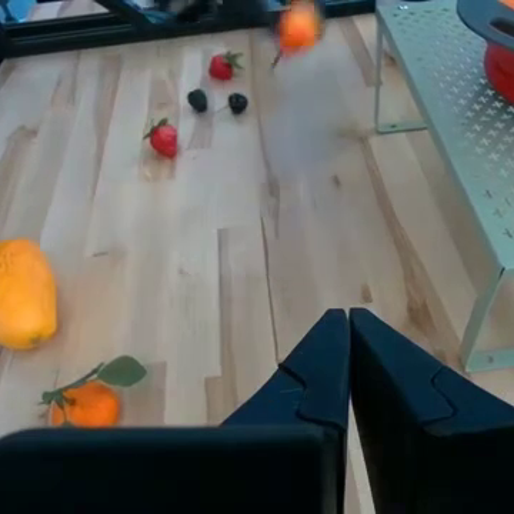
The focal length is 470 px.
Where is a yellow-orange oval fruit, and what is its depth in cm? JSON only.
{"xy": [17, 280], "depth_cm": 37.3}
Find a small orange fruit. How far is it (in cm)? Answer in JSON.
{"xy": [93, 407], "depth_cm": 32.4}
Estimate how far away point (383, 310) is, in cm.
39.1
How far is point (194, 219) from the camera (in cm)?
46.8
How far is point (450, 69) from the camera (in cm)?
37.1
